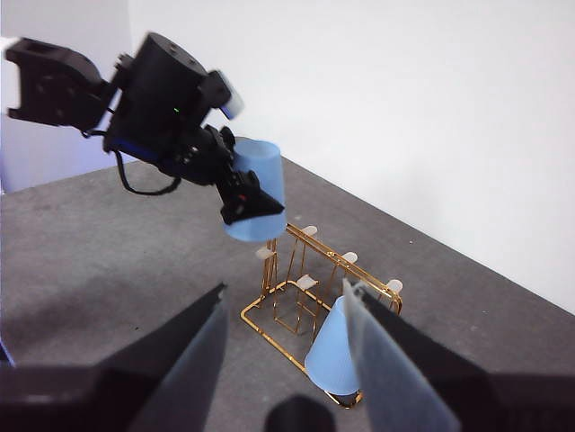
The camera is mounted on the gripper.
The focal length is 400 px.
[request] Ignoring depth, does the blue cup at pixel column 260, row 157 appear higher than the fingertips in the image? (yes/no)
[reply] yes
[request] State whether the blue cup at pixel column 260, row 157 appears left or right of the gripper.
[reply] left
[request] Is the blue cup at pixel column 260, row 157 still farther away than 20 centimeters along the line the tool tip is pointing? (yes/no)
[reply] yes
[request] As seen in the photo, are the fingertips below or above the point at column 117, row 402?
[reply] above
